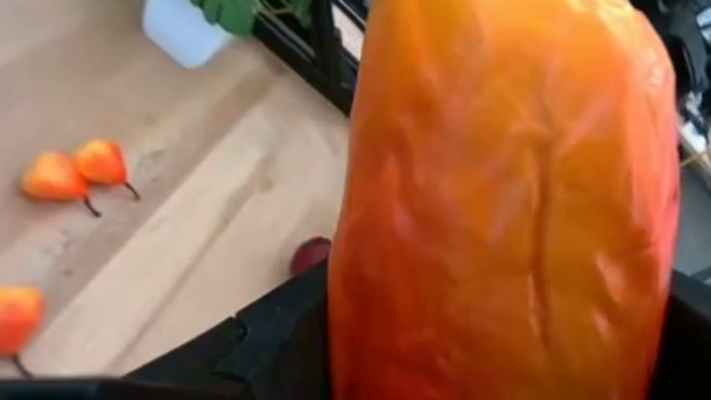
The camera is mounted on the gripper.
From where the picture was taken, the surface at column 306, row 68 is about 57.6 cm away.
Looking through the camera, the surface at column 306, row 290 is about 8.6 cm away.
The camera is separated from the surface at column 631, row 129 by 6.6 cm.
